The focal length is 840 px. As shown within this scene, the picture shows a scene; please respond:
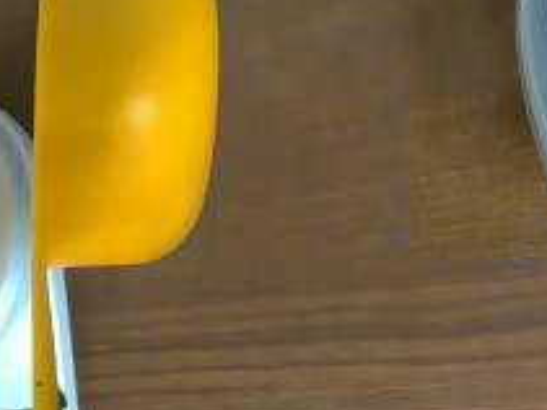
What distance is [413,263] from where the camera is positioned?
0.33 metres

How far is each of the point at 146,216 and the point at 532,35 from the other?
182 mm

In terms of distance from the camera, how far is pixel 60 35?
101 mm

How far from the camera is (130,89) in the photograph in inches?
4.10

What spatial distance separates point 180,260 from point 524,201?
13.3 centimetres

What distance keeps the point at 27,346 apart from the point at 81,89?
10.84 inches

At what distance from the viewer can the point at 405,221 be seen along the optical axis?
13.27 inches

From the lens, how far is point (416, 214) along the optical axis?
0.34 meters

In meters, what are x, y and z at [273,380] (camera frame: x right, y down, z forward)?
(-0.001, 0.070, 0.343)

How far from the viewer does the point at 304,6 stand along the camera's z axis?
36.2 centimetres

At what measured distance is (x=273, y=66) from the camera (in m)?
0.36

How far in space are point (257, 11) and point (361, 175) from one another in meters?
0.08

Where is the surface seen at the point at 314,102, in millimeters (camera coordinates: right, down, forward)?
(15, -41, 354)

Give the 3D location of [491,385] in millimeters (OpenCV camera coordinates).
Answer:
(74, 64, 320)

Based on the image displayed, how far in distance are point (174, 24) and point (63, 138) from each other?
0.069ft

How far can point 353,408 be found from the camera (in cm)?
33.2

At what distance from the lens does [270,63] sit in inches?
14.29

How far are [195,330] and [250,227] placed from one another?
49mm
